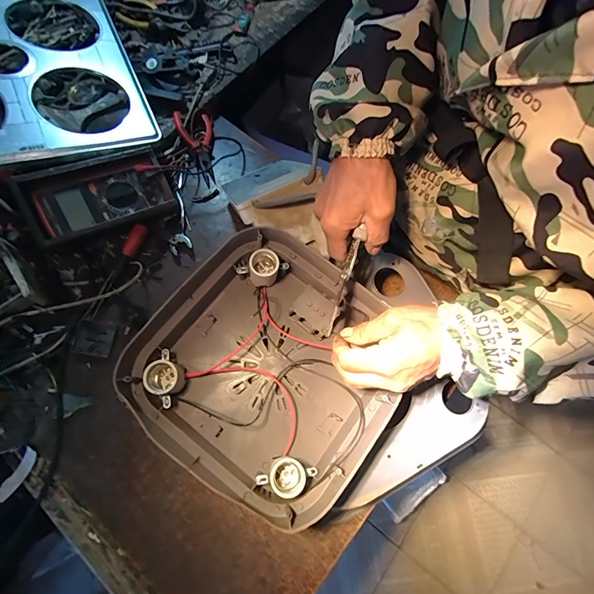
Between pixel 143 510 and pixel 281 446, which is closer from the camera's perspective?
pixel 281 446

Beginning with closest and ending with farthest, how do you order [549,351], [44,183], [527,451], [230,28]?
[549,351]
[44,183]
[230,28]
[527,451]

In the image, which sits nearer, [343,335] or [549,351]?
[549,351]

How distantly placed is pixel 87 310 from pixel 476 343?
0.529 metres

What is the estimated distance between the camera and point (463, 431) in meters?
0.419

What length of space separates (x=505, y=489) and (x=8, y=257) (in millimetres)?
1475

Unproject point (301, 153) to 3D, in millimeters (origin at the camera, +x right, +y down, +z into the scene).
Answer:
(17, -536, 1265)

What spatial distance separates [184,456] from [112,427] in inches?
7.65

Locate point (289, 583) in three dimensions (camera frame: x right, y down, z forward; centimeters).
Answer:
(-0.9, 34.9, 41.2)

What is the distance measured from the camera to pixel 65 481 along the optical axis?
45.9cm

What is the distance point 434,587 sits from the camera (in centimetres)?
103.5

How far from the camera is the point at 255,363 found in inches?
16.35

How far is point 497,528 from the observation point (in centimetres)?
108.9

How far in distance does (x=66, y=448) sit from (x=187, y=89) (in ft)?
2.106

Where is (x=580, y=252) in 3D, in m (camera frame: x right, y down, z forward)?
(0.204, -0.032, 0.244)

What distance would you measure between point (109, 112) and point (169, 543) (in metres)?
0.661

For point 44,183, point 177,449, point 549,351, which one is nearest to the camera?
point 549,351

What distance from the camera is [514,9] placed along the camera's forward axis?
0.195 m

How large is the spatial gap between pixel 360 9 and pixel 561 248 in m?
0.276

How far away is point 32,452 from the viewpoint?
46.6cm

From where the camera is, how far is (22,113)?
0.498 m

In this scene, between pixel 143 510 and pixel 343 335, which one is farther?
pixel 143 510

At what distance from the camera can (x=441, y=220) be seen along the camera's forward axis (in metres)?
0.389
